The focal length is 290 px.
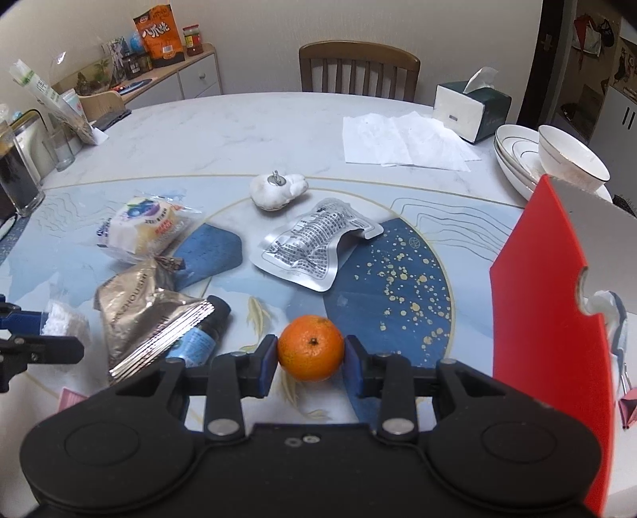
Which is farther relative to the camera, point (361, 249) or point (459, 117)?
point (459, 117)

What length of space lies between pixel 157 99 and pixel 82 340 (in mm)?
852

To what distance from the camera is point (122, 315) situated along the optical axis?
0.568 feet

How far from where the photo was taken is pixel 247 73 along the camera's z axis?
1021 millimetres

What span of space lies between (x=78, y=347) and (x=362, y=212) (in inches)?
10.53

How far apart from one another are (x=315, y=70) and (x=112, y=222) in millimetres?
1083

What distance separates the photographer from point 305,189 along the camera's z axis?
0.289 m

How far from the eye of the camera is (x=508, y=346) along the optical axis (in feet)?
0.554

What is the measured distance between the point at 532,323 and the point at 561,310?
0.106 ft

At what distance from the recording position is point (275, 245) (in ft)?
0.803

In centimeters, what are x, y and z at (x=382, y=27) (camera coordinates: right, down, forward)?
(25.9, -90.3, 79.5)

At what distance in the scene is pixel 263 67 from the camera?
993mm

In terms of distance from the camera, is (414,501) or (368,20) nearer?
(414,501)

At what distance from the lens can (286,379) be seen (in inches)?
7.38

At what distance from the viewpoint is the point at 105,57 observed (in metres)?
0.618

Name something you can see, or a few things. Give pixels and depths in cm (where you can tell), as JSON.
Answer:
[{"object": "wrapped cake", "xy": [141, 227], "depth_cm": 22.0}, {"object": "tissue box", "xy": [470, 108], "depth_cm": 34.7}, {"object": "gold foil bag", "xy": [147, 303], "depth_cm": 17.7}, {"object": "blue label", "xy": [201, 335], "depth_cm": 18.4}, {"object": "bowl", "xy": [557, 159]}, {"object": "silver pouch", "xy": [319, 243], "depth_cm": 24.2}]

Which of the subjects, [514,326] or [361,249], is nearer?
[514,326]

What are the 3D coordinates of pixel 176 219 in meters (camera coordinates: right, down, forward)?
(-0.128, -0.050, 0.258)
